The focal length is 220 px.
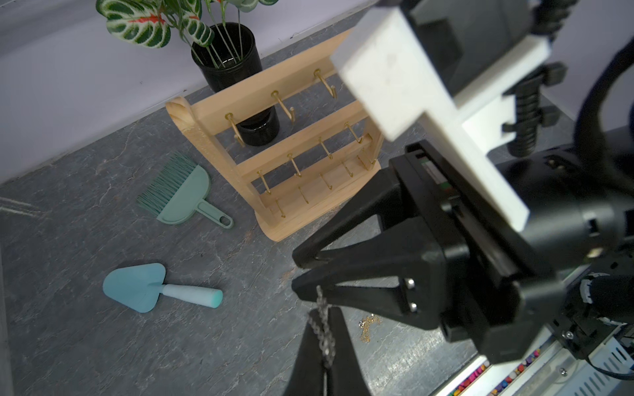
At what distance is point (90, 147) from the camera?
491 mm

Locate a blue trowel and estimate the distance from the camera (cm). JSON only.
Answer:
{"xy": [145, 285], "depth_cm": 38.0}

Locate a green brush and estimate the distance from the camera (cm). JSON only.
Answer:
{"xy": [182, 195], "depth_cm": 43.4}

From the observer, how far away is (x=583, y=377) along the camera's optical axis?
32.0 cm

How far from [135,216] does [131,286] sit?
126 millimetres

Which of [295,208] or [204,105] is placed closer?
[204,105]

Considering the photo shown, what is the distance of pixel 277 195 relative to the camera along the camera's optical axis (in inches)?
13.19

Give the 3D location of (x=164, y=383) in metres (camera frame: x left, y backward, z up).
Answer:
(0.237, -0.339, -0.270)

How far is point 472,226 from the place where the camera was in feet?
0.302

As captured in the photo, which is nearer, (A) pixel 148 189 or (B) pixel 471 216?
(B) pixel 471 216

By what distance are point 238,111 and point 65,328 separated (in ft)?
1.600

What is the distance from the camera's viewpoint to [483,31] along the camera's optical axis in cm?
6.0

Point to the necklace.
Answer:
(324, 329)

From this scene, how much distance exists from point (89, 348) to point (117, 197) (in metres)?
0.246

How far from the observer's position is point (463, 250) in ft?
0.281

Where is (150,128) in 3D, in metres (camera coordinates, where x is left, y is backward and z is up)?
(0.381, -0.501, 0.140)

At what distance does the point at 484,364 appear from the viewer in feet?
1.099

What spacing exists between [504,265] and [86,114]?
28.30 inches

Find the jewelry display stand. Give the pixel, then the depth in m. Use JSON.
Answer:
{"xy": [212, 146], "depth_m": 0.183}

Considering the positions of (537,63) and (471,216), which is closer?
(537,63)

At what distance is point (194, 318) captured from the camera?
1.204 ft
